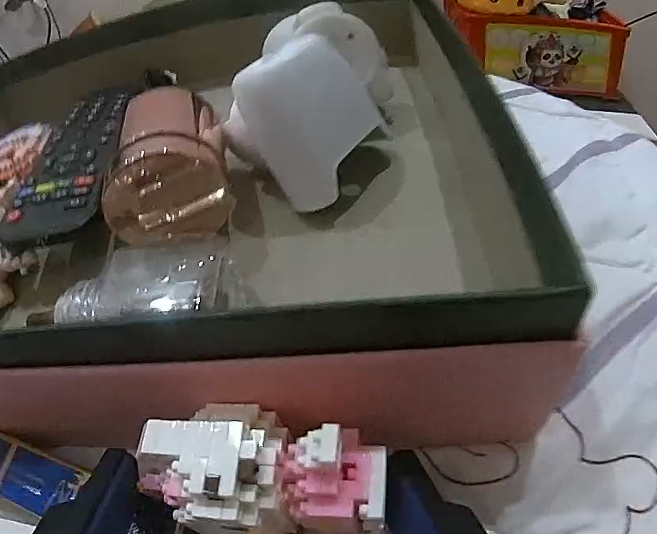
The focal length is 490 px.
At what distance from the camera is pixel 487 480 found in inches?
4.43

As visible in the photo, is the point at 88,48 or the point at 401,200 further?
the point at 88,48

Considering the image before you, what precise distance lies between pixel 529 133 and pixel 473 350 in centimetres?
15.6

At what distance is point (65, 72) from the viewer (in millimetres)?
265

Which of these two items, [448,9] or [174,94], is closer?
[174,94]

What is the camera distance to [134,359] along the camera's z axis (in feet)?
0.31

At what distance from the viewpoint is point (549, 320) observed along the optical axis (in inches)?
3.37

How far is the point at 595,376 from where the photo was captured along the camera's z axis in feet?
0.42

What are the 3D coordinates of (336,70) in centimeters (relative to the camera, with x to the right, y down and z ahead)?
(0.5, -7.1, 17.0)

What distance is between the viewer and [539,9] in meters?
0.73

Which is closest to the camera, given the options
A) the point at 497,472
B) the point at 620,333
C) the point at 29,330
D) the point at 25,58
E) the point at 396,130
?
the point at 29,330

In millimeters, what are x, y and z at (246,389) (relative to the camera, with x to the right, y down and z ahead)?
(-17, 25, 98)

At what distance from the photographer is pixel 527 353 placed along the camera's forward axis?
9.0 cm

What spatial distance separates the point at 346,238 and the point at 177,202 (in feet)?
0.20

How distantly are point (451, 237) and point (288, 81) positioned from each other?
7.6 cm

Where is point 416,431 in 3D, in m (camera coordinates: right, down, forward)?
(0.022, 0.039, 0.113)

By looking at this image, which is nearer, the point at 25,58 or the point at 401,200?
the point at 401,200

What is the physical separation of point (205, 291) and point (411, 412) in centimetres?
6.5

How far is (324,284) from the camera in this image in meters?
0.16

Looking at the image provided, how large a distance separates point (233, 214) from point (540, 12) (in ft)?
2.64

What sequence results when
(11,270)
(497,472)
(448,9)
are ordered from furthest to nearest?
(448,9), (11,270), (497,472)

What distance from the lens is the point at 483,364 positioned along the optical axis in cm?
9.3
